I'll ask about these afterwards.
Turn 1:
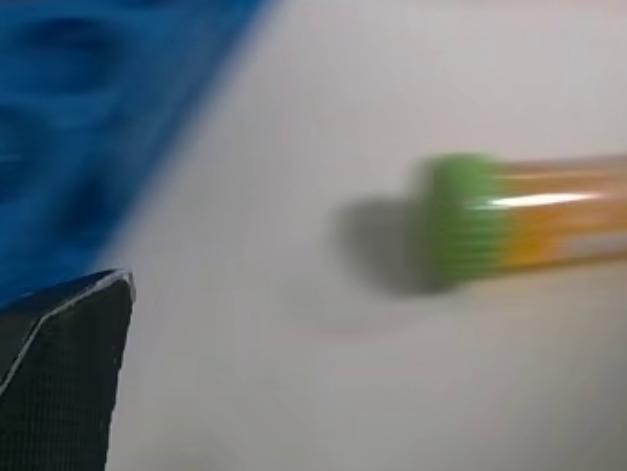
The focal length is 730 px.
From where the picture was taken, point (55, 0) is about 7.3 inches away.
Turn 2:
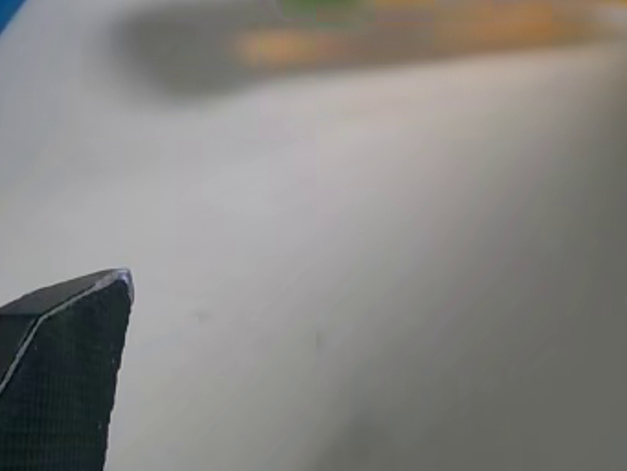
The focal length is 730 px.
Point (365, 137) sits 6.4 inches from the camera.
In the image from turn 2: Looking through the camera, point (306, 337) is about 5.3 inches away.
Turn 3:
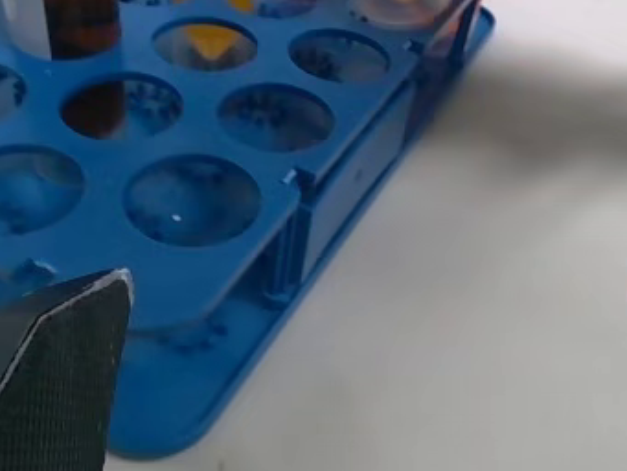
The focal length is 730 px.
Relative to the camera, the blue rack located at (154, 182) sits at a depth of 6.5 inches.
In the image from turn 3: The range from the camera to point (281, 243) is 6.8 inches.
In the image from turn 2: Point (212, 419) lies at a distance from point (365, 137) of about 2.9 inches.
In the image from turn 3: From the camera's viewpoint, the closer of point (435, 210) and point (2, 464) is point (2, 464).
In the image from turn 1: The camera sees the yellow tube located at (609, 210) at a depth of 7.7 inches.
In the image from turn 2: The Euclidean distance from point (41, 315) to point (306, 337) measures 2.6 inches.
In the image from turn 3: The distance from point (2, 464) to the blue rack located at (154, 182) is 4.2 inches.
